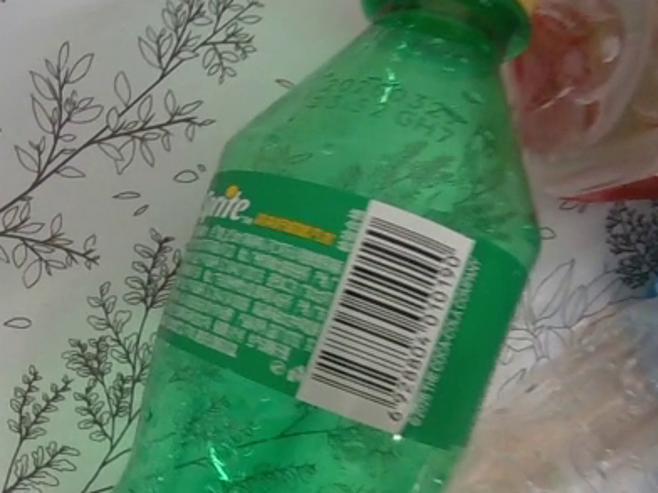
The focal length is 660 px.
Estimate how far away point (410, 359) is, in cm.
9.7
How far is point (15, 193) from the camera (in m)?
0.15
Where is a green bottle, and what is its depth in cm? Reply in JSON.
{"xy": [324, 383], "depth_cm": 9.7}
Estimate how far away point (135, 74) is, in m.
0.15
